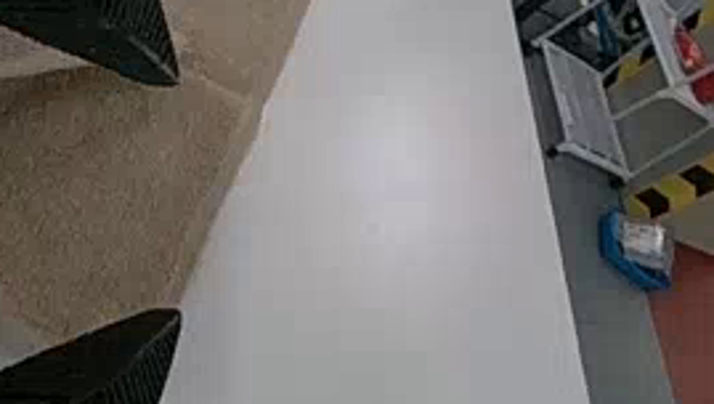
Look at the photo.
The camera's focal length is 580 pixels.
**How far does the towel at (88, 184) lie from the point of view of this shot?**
About 27.6 centimetres

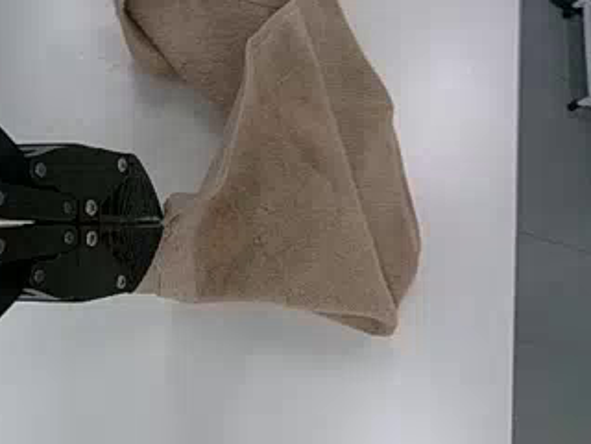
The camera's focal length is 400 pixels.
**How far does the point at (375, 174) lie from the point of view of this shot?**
About 36.5 centimetres

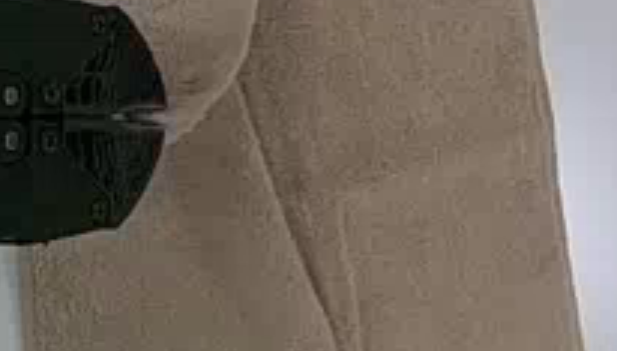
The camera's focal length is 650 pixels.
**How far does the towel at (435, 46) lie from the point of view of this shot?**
About 35.0 centimetres

